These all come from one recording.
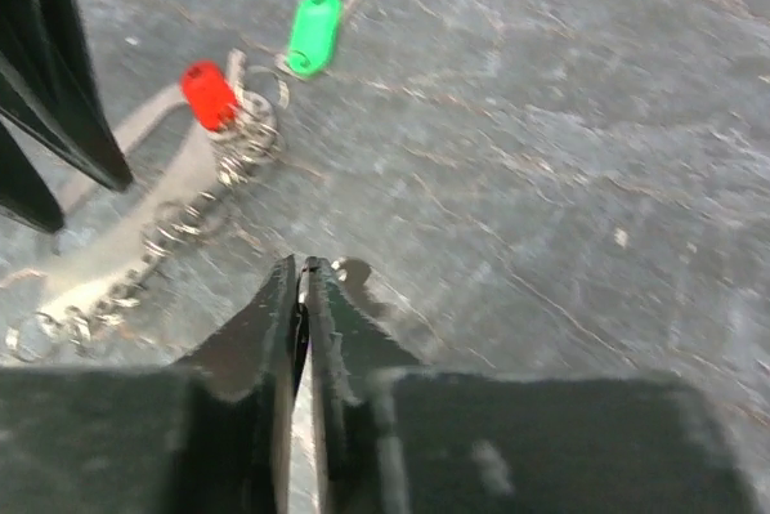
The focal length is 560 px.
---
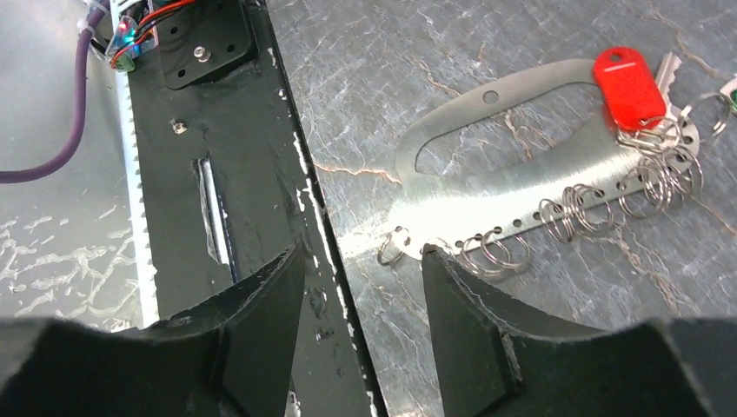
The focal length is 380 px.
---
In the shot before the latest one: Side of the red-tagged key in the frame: left.
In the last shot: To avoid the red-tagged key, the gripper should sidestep left.
